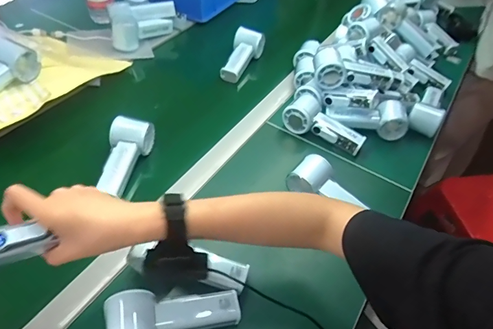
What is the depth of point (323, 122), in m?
0.66
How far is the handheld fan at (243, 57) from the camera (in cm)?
81.3
